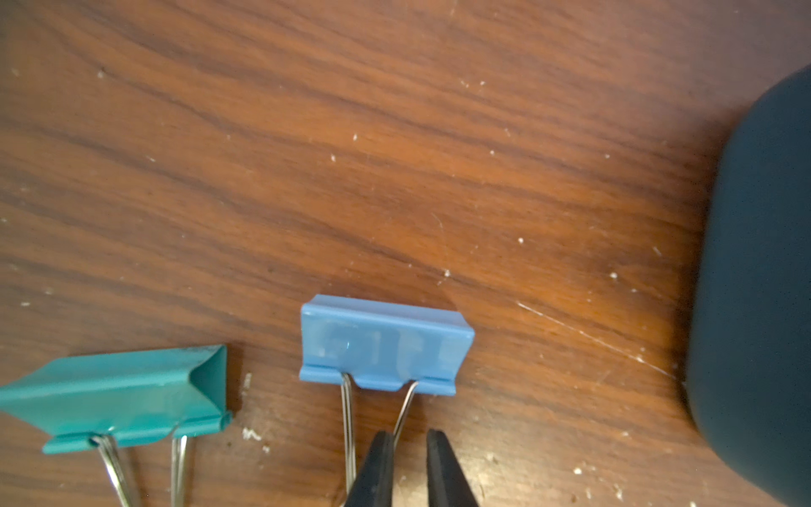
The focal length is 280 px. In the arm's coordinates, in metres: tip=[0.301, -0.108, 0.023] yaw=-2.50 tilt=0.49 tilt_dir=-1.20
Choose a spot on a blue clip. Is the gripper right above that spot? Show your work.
Blue clip: at (385, 347)
Going straight down, the gripper lands at: (403, 420)
Error right in the image ≈ -0.006 m
Error up in the image ≈ 0.027 m
Image right, in the arm's axes = (cos(yaw), sin(yaw)) = (cos(-2.50), sin(-2.50)) = (-0.801, -0.598)
Image up, in the arm's axes = (-sin(yaw), cos(yaw)) = (0.598, -0.801)
Move = error right * image right + error up * image up = -0.006 * (-0.801, -0.598) + 0.027 * (0.598, -0.801) = (0.021, -0.018) m
Target = tip + move = (0.301, -0.108) + (0.021, -0.018) = (0.322, -0.126) m
Length of the move = sqrt(0.021^2 + (-0.018)^2) = 0.028 m
Lined up (within 0.02 m)? 0.028 >= 0.02, so no
